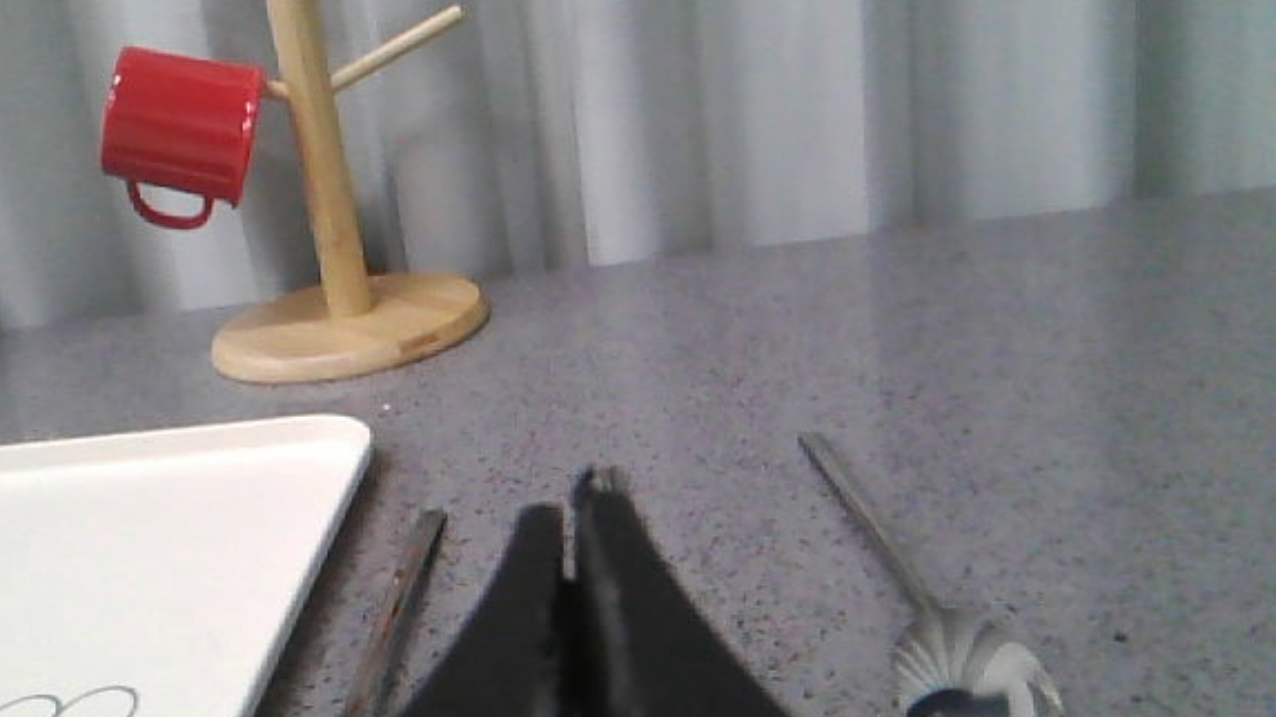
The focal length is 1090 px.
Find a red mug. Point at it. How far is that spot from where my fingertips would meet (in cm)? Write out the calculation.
Where the fingertips would meet: pixel (584, 580), depth ≈ 11.7 cm
Red mug: pixel (179, 114), depth ≈ 52.0 cm
Ahead = object depth − fingertip depth = 52.0 − 11.7 = 40.3 cm
Right of the fingertips ≈ -18.1 cm
Down from the fingertips ≈ -11.0 cm
Straight-line distance = √(ahead² + right² + down²) = √(40.3² + (-18.1)² + (-11.0)²) = 45.5 cm
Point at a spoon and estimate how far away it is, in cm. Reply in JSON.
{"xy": [980, 704], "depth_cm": 25.8}
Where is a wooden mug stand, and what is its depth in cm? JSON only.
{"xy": [352, 326], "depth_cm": 57.7}
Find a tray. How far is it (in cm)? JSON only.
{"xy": [76, 606], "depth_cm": 35.8}
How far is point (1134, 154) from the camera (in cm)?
66.9
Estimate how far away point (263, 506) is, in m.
0.41
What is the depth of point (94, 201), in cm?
70.8
